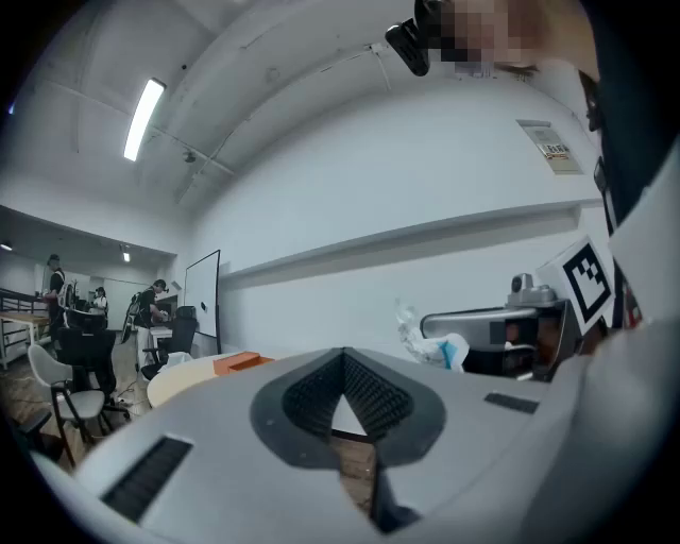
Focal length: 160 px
is the box at x=236, y=361 more distant from the lens than pixel x=417, y=266
no
Pixel x=238, y=234 is further than pixel x=369, y=155 by how much? No need to be exact.
0.5 metres
When you look at this picture and think about how far things are from the camera, which would you say is nearer, pixel x=247, y=222 or pixel x=223, y=181?
pixel x=247, y=222
The box at x=236, y=361 and pixel x=223, y=181: distance? No need to be exact.
2.7 metres
Looking at this photo, what's the depth of pixel x=299, y=310? No need to be exact.
1.2 metres
